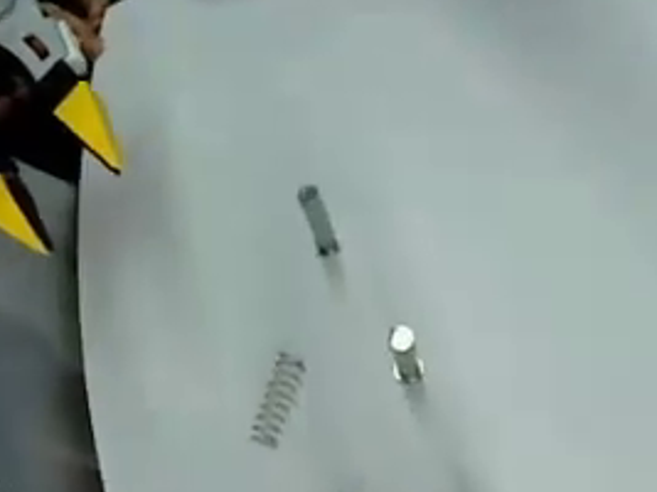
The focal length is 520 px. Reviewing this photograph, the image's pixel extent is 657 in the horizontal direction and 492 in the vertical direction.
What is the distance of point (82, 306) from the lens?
346 millimetres

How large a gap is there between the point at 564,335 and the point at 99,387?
0.960ft

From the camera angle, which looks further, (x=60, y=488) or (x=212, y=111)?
(x=212, y=111)

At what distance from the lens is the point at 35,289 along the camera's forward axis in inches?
13.62

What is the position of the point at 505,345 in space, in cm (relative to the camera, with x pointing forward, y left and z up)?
(27.1, -9.7, -5.4)

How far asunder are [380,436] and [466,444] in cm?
4.6

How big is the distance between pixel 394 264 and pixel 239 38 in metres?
0.281

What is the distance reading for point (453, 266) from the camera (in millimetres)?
301

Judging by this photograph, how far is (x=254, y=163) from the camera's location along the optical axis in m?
0.370

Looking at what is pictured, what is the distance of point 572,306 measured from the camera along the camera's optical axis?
27.4cm

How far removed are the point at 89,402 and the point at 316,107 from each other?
0.259 metres

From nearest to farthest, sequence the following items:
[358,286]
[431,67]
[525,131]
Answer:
[358,286], [525,131], [431,67]

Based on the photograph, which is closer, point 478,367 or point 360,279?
point 478,367

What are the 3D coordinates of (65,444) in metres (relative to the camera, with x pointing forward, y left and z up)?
(0.304, 0.186, -0.118)

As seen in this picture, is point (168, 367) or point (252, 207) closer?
point (168, 367)

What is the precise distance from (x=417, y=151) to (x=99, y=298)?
0.241 m

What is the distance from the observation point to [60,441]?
0.303 metres

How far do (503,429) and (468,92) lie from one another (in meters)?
0.244

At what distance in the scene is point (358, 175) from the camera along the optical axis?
0.346 m

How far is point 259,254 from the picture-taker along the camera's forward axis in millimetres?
331

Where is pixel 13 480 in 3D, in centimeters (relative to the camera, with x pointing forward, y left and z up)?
(26.2, 20.9, -12.7)

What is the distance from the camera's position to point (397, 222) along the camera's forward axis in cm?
32.2

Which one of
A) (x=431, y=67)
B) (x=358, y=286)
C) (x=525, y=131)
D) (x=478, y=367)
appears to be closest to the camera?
(x=478, y=367)
